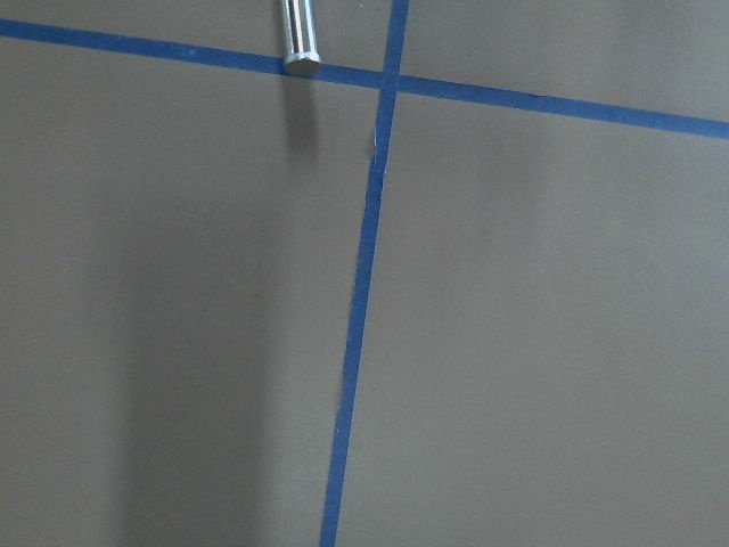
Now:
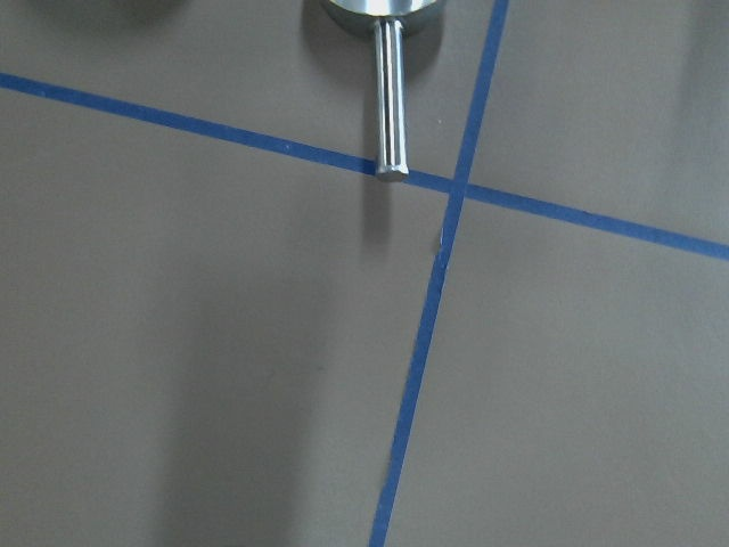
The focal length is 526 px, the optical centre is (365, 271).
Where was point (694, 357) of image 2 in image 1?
[658, 242]
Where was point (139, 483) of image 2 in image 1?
[81, 435]
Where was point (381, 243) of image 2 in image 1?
[309, 152]
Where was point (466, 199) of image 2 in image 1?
[399, 94]
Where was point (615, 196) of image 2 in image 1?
[564, 73]
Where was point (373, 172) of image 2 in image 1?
[291, 72]
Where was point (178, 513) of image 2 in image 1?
[127, 461]
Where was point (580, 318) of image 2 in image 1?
[533, 213]
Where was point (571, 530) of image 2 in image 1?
[538, 434]
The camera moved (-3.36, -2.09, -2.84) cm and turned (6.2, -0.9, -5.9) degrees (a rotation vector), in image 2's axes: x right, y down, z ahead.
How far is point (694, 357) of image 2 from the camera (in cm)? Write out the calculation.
Same point in image 1: (658, 242)
Lens distortion: small
Corrected for the turn = (658, 242) rotated by (-6.2, 0.9, 5.9) degrees = (668, 330)
Parallax in y = 330 − 357 = -27 px
Pixels from centre = 330 − 271 = 59 px
Depth = (focal length × move down − pixels from centre × move ahead) / parallax = (526 × (-2.09) − 59 × (-2.84)) / (-27) = (-1099.34 − (-167.56)) / (-27) = -931.78 / (-27) = 34.5 cm
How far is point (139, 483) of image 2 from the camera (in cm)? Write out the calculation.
Same point in image 1: (81, 435)
Lens distortion: small
Corrected for the turn = (81, 435) rotated by (-6.2, 0.9, 5.9) degrees = (62, 467)
Parallax in x = 62 − 139 = -77 px
Pixels from centre = 62 − 365 = -303 px
Depth = (focal length × move right − pixels from centre × move ahead) / parallax = (526 × (-3.36) − (-303) × (-2.84)) / (-77) = (-1767.36 − 860.52) / (-77) = -2627.88 / (-77) = 34.1 cm
